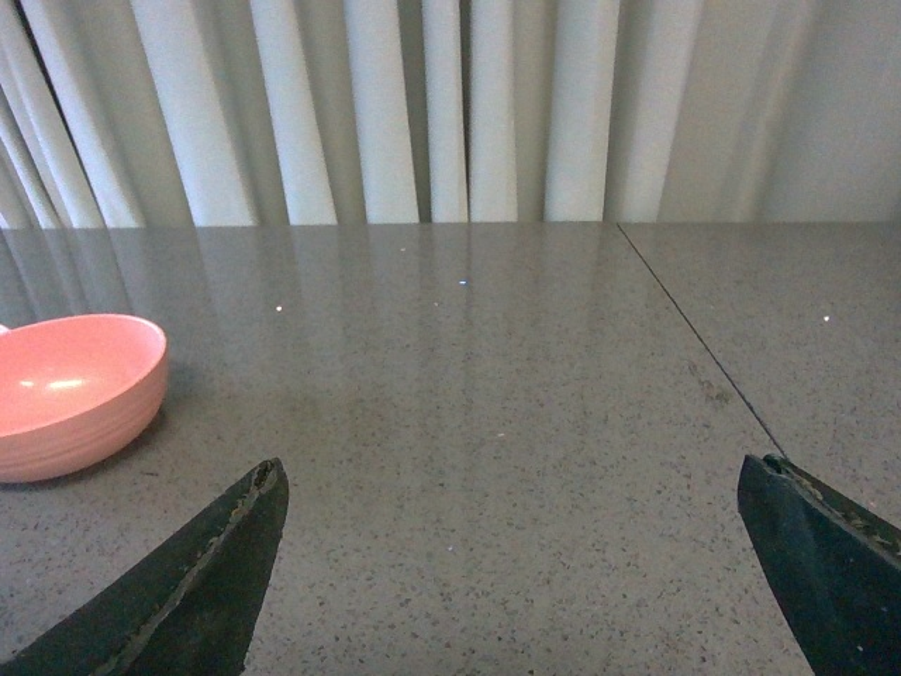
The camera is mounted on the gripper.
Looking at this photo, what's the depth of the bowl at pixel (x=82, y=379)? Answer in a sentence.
The camera is 39.0 cm from the bowl.
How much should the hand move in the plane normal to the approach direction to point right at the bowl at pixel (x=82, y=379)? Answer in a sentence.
Go 26.7 cm left and 14.7 cm down.
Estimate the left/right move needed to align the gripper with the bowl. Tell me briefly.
Roughly 26.7 cm left.
